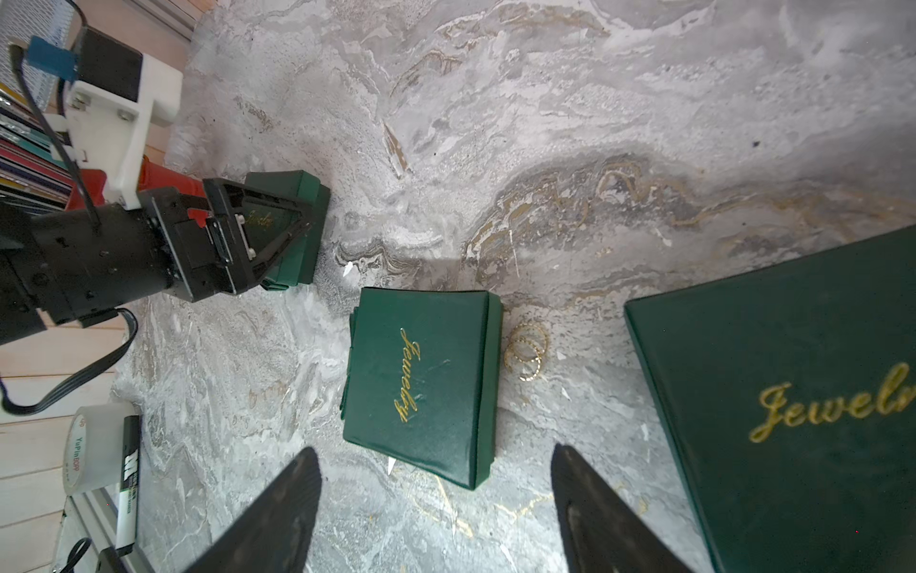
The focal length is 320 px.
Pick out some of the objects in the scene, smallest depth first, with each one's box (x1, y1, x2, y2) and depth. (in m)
green jewelry box: [340, 288, 502, 489]; 0.166 m
black marker: [114, 415, 141, 556]; 0.372 m
white tape roll: [62, 402, 137, 496]; 0.388 m

